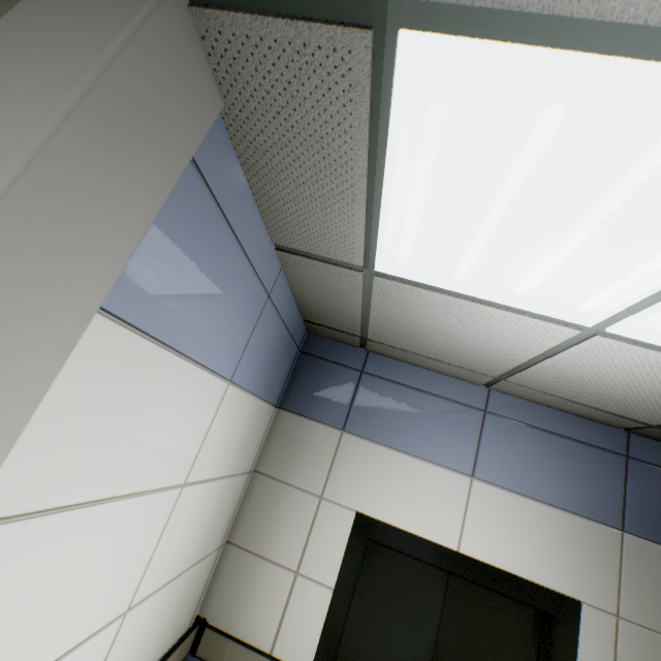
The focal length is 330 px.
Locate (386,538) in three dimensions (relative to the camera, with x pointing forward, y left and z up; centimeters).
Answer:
(230, -39, -145)

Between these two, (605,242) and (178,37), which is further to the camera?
(605,242)

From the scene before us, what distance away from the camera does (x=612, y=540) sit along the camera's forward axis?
223 centimetres

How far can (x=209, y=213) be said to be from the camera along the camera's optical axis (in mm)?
1111

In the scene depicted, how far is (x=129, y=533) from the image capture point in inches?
47.7

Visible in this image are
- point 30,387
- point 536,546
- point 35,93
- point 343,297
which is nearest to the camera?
point 35,93

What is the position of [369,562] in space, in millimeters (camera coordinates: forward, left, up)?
(2373, -278, -1665)

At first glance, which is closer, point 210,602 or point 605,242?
point 605,242

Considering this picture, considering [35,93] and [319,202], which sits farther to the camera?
[319,202]

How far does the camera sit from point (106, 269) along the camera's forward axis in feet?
2.51

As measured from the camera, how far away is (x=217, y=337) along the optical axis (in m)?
1.41

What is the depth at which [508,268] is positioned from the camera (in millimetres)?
1224

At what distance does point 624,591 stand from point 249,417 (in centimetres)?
266

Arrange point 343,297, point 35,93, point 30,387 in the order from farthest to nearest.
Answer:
point 343,297 → point 30,387 → point 35,93

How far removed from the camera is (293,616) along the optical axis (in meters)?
2.21

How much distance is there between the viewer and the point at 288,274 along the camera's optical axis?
1923 mm

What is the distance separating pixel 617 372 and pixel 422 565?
179cm

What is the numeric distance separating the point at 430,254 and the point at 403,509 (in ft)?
6.30

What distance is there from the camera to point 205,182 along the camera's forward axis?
1.05m

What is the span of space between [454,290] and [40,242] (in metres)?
1.40

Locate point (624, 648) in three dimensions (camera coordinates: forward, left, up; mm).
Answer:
(2037, -1811, -1958)

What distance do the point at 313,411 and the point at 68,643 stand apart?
1.78m

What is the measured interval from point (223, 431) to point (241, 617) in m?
1.47
